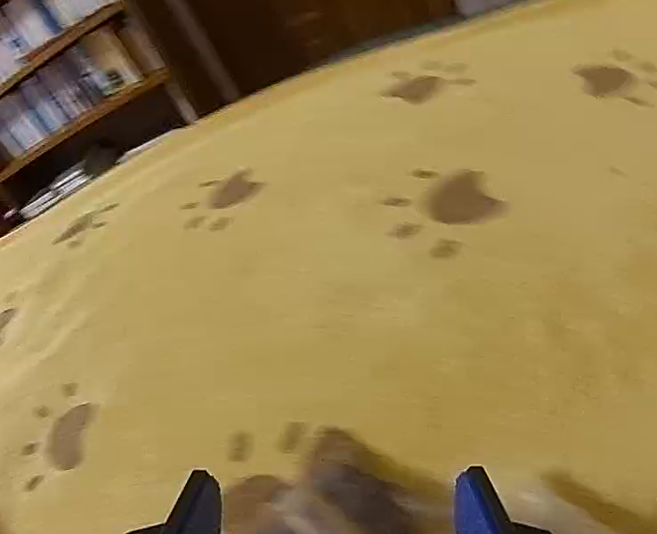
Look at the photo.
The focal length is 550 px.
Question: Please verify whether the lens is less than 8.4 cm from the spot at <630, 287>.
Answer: no

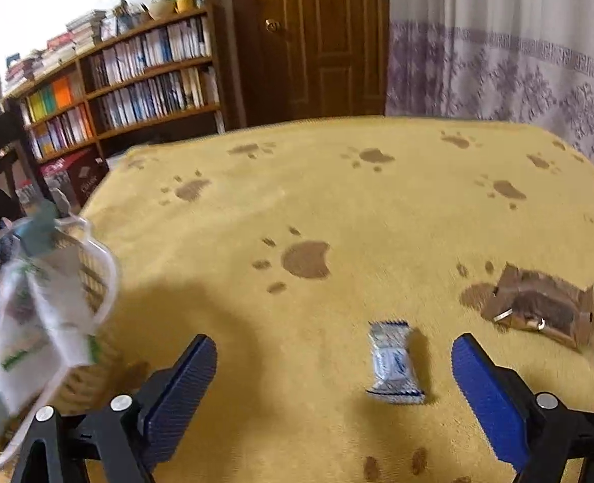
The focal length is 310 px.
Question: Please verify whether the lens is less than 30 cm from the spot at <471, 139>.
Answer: no

